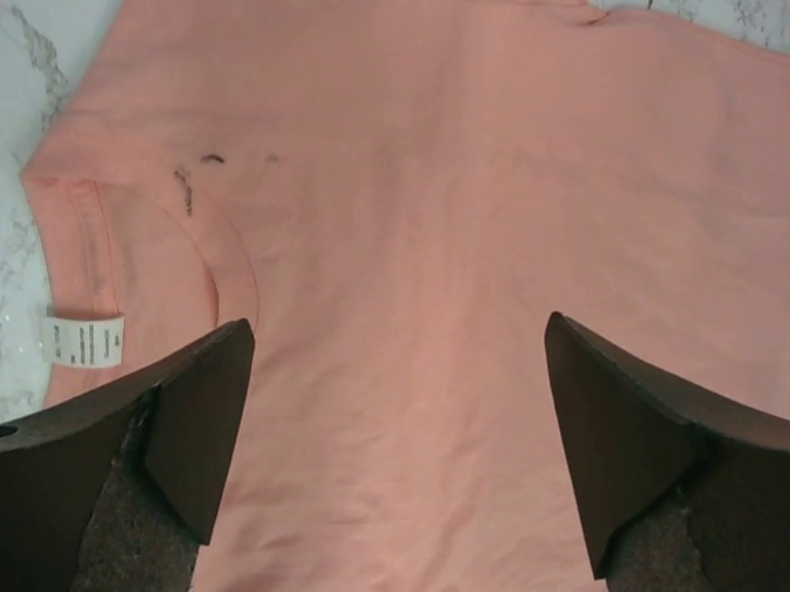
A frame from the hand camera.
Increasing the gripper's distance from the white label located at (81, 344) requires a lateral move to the right.
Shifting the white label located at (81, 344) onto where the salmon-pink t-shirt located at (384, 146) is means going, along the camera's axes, 148mm right, 105mm up and 37mm forward.
